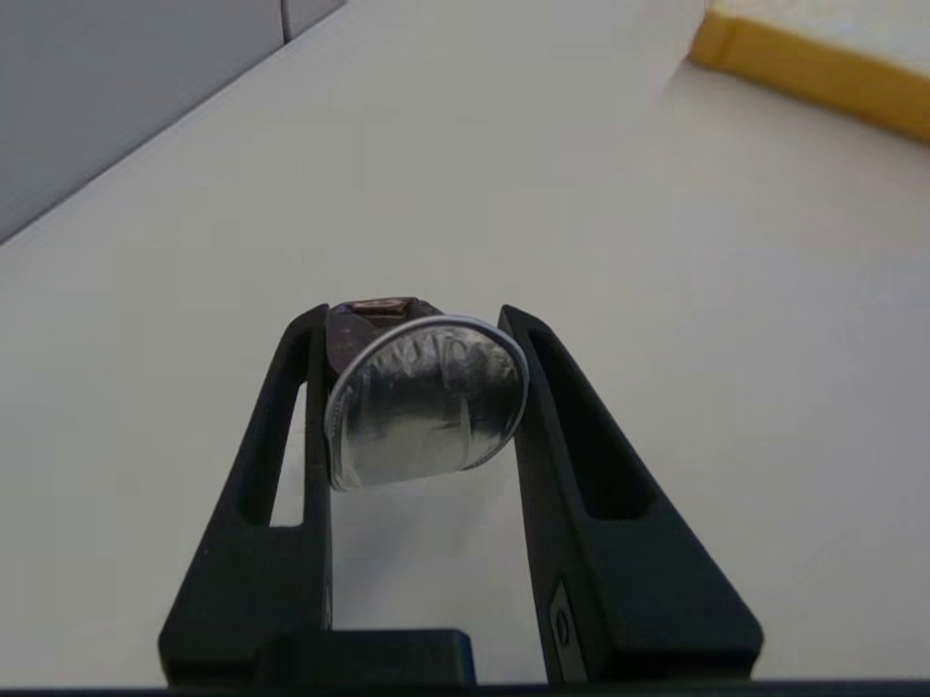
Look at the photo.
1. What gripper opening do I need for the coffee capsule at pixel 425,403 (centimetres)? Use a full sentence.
The real-world width of the coffee capsule at pixel 425,403 is close to 3.2 centimetres.
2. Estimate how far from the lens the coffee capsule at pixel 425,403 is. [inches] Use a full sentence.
The distance between the lens and the coffee capsule at pixel 425,403 is 3.9 inches.
